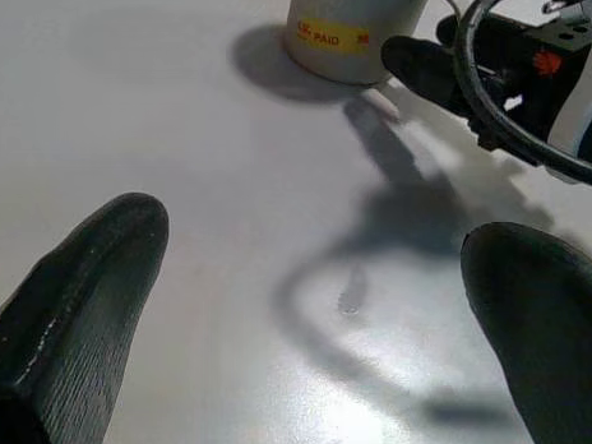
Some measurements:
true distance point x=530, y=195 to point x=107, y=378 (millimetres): 256
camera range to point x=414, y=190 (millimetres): 265
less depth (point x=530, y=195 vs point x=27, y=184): point x=27, y=184
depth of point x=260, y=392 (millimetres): 187
